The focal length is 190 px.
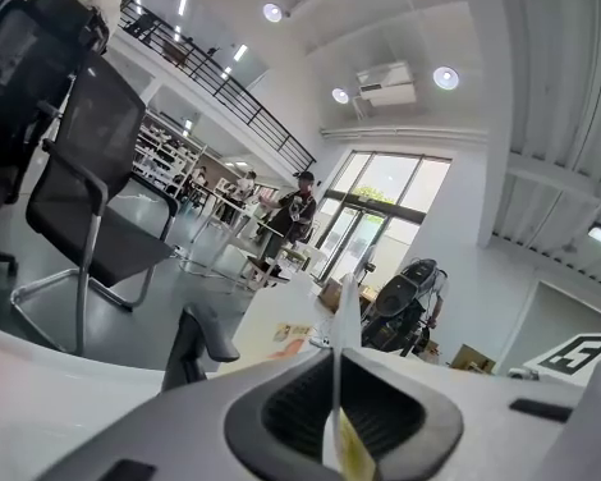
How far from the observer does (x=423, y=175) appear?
13.267 feet

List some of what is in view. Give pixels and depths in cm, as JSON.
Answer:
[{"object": "plate", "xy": [338, 330], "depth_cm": 10.3}]

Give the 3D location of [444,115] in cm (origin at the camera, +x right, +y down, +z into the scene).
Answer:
(321.4, -304.7, 334.7)

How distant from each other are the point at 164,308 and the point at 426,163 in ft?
18.365

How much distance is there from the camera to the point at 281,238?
212.8 cm

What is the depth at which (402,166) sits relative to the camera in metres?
4.578

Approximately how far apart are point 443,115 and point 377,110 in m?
1.918

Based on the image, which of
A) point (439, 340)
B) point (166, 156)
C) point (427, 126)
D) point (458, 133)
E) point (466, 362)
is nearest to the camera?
point (466, 362)

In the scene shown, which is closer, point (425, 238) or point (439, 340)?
point (439, 340)

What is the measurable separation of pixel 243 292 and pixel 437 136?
5010 millimetres

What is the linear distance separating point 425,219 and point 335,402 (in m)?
4.123

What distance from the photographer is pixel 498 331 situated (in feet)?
6.015

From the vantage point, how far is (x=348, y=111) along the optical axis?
552.1cm

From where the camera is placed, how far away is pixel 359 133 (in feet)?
17.319

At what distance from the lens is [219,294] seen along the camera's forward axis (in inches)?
66.80

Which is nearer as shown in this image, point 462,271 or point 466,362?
point 466,362

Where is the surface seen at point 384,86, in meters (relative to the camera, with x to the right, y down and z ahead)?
(1.727, -3.542, 3.476)

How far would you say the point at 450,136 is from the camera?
127.44 inches
